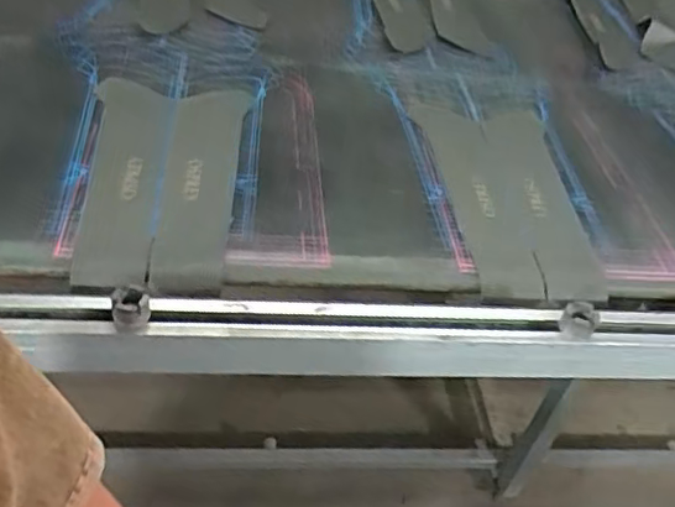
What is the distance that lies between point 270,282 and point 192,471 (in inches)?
26.33

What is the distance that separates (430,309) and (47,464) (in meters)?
0.479

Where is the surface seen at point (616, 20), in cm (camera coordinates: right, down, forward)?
(60.5, -50.6, 151.7)

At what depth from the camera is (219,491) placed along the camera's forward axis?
4.356 feet

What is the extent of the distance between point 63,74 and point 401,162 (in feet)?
1.810

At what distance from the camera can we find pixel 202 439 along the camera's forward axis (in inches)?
53.11

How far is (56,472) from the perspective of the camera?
1.198 ft

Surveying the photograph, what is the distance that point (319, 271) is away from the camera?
829 mm

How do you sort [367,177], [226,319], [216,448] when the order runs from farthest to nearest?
1. [216,448]
2. [367,177]
3. [226,319]

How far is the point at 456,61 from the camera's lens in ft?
4.162

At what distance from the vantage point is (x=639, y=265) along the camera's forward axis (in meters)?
0.901

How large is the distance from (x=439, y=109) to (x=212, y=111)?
361 mm

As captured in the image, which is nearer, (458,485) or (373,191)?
(373,191)

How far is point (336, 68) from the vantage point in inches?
48.46

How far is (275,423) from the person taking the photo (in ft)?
4.710

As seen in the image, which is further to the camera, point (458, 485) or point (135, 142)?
point (458, 485)

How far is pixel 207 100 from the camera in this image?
106.1 centimetres

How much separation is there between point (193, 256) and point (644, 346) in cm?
52.5

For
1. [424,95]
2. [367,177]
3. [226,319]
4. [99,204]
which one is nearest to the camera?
[226,319]

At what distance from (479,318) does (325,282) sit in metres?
0.182

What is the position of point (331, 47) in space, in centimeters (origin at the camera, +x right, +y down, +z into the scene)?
(-1.0, -38.5, 130.6)

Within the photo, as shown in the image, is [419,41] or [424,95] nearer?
[424,95]

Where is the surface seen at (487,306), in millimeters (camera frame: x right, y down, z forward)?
(170, 59, 790)
